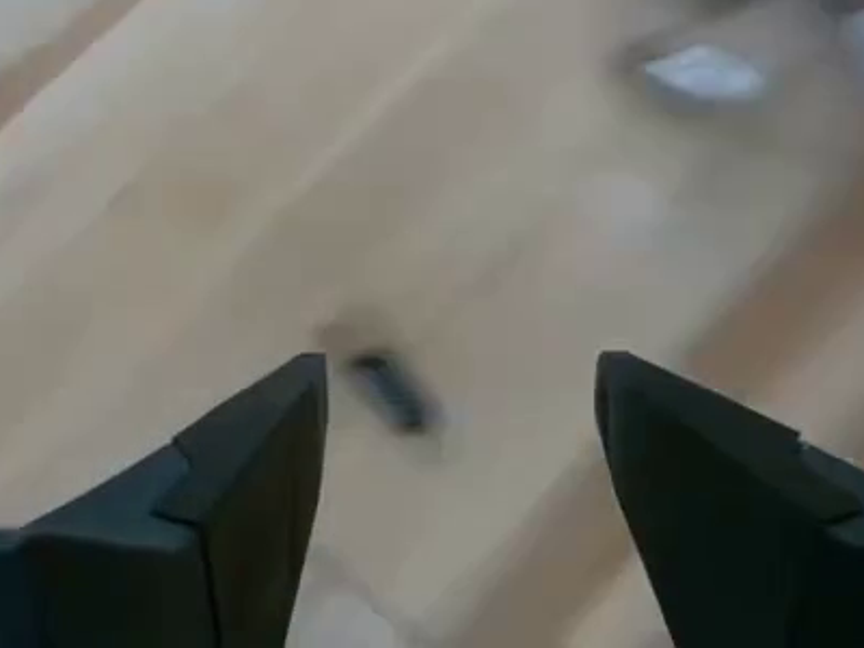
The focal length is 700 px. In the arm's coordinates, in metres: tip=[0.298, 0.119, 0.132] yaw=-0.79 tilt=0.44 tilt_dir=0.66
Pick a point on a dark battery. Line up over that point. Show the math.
Dark battery: at (387, 389)
Where the gripper would land: (417, 354)
Error right in the image: about -0.011 m
Error up in the image: about -0.012 m
Image right, in the arm's axes = (cos(yaw), sin(yaw)) = (cos(-0.79), sin(-0.79)) = (0.704, -0.710)
Image up, in the arm's axes = (-sin(yaw), cos(yaw)) = (0.710, 0.704)
Move = error right * image right + error up * image up = -0.011 * (0.704, -0.710) + (-0.012) * (0.710, 0.704) = (-0.016, -0.001) m
Target = tip + move = (0.298, 0.119) + (-0.016, -0.001) = (0.282, 0.118) m
Distance to move = sqrt((-0.016)^2 + (-0.001)^2) = 0.016 m
Lined up to begin with (within 0.02 m)? 0.016 < 0.02, so yes
